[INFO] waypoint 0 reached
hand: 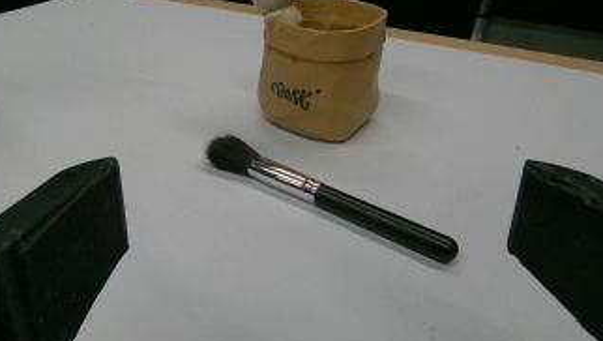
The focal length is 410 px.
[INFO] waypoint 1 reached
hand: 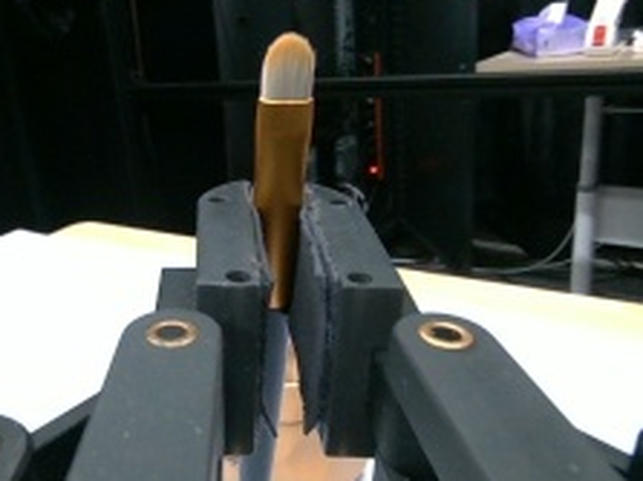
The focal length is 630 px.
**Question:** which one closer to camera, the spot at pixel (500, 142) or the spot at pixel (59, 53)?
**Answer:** The spot at pixel (59, 53) is nearer.

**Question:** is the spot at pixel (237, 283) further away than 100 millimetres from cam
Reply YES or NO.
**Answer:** NO

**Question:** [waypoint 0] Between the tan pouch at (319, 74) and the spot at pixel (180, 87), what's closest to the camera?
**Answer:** The nearer one is the tan pouch at (319, 74).

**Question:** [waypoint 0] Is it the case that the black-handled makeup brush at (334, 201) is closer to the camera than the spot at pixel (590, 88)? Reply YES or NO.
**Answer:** YES

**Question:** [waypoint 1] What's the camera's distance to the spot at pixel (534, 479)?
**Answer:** Close to 54 millimetres.

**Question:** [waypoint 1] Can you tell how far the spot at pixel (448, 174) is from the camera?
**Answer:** The spot at pixel (448, 174) sits about 1797 millimetres away.

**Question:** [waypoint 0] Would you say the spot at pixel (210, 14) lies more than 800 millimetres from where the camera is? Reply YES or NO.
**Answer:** NO

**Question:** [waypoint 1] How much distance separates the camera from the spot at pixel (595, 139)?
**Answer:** About 1576 millimetres from the camera.

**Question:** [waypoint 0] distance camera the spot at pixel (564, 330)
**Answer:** That's 166 millimetres.

